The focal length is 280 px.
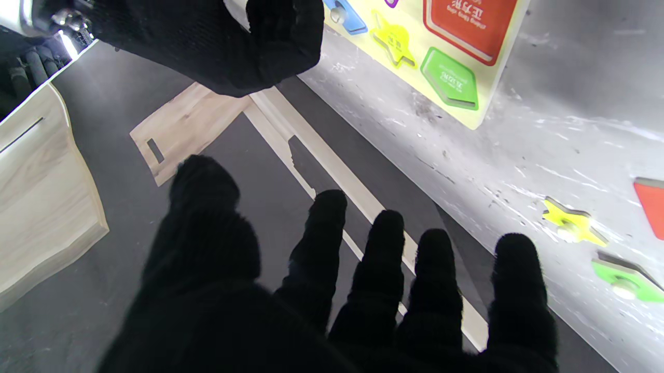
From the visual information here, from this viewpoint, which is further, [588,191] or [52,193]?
[52,193]

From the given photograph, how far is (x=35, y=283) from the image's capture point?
55.3 centimetres

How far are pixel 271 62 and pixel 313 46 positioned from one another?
32 millimetres

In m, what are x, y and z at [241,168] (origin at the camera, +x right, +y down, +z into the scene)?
(-0.185, -0.030, 0.566)

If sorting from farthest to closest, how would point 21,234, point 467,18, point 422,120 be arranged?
point 21,234 → point 422,120 → point 467,18

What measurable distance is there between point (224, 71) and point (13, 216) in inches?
30.10

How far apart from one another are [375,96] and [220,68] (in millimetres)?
163

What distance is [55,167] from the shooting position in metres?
0.625

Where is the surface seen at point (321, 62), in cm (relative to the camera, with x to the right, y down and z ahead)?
(-1.6, -14.8, 34.8)

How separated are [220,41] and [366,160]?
35.3 centimetres

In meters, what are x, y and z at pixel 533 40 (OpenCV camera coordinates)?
(0.086, -0.061, 0.120)

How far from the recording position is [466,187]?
28.2 cm

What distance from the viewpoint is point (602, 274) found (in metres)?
0.201

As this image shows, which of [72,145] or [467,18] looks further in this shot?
[72,145]

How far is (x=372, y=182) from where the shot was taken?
19.86 inches

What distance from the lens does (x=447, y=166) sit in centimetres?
28.2

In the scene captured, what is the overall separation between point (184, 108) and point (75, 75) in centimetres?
35.3

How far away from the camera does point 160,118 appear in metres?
0.623

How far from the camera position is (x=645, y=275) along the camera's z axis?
17.0 centimetres

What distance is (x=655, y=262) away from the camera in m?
0.155

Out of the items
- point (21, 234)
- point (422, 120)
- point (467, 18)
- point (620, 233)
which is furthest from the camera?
point (21, 234)

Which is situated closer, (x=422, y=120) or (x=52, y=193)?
(x=422, y=120)

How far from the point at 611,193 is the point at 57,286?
0.814 m
